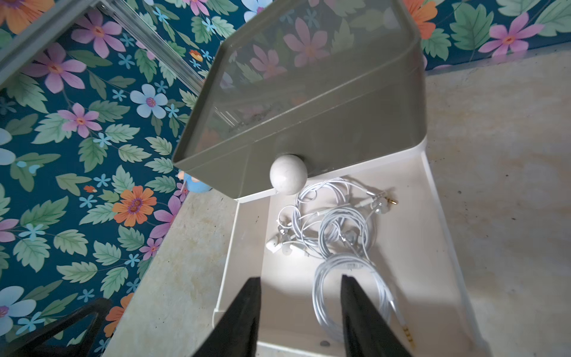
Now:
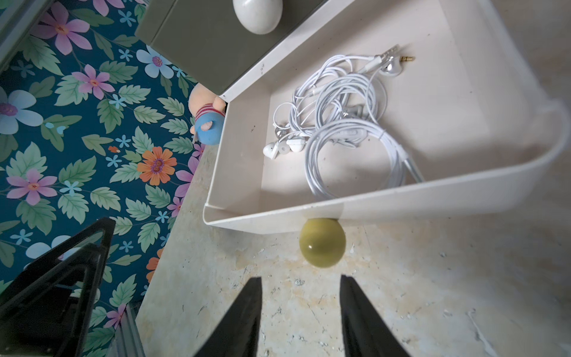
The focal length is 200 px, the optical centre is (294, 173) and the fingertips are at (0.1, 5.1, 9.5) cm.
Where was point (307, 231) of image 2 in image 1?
out of view
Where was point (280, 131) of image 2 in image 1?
[283, 229]
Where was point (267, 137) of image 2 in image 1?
[267, 226]
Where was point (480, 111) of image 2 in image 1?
[448, 273]
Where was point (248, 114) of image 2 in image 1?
[254, 206]
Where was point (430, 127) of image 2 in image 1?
[410, 273]
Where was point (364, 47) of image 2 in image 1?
[358, 174]
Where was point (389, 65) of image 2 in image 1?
[379, 204]
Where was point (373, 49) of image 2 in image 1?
[366, 182]
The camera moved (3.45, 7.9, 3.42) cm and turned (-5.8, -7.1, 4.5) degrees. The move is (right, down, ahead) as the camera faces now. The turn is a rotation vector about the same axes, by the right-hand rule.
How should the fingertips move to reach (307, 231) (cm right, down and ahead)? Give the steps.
In image 1: out of view, so can't triangulate
Depth ≈ 11.6 cm
Right of the camera ≈ 0.7 cm
Down from the camera ≈ 3.1 cm
From the fingertips = (right, down, depth) − fingertips = (0.7, 3.1, 11.6) − (0.1, 5.1, 9.5) = (0.6, -2.0, 2.1) cm
Would the fingertips close on that exact spot? no
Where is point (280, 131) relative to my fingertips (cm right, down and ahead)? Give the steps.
In image 1: (283, 229)
Lens distortion: small, but non-square pixels can throw off triangulation
Depth ≈ 21.3 cm
Right of the camera ≈ -1.5 cm
Down from the camera ≈ -4.2 cm
From the fingertips = (right, down, depth) − fingertips = (-1.5, -4.2, 21.3) − (0.1, 5.1, 9.5) = (-1.6, -9.3, 11.8) cm
Would the fingertips close on that exact spot? no
